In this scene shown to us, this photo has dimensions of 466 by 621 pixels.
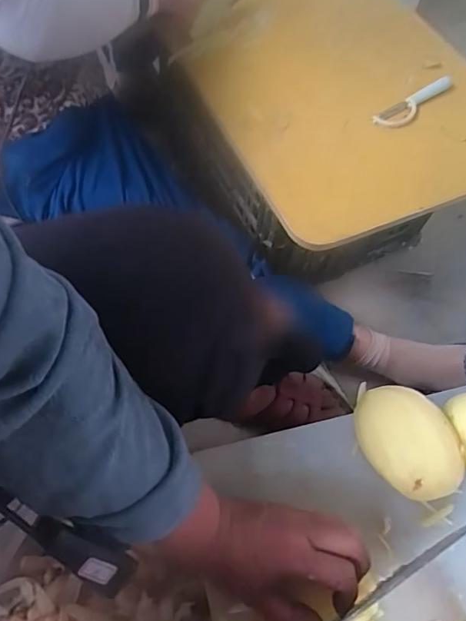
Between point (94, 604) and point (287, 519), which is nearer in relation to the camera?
point (287, 519)

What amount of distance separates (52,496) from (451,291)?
31.44 inches

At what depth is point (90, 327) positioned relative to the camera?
0.798 ft

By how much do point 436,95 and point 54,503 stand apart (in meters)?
0.725

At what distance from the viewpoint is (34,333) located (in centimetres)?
20.4

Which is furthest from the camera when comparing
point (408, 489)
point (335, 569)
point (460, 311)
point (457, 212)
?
point (457, 212)

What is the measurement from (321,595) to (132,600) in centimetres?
28.8

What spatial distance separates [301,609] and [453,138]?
1.990ft

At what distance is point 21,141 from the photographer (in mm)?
587

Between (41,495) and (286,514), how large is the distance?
19.8 centimetres

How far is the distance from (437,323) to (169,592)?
1.982 ft

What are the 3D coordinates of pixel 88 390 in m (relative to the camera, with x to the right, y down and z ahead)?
(-0.074, 0.041, 0.240)

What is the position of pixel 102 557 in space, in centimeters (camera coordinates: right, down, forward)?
(-8.6, 16.3, 30.6)

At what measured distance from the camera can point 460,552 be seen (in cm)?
41.2

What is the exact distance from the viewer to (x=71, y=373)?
229 mm

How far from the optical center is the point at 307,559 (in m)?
0.342

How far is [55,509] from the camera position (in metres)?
0.270

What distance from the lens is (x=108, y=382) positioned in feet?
0.835

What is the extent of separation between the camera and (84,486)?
262 mm

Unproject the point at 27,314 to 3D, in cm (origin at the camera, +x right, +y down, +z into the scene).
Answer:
(-8.8, 0.2, 20.0)

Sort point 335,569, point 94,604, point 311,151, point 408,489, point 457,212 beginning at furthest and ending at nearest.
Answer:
point 457,212
point 311,151
point 94,604
point 408,489
point 335,569

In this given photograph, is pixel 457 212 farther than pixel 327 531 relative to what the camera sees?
Yes

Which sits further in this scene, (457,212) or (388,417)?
(457,212)
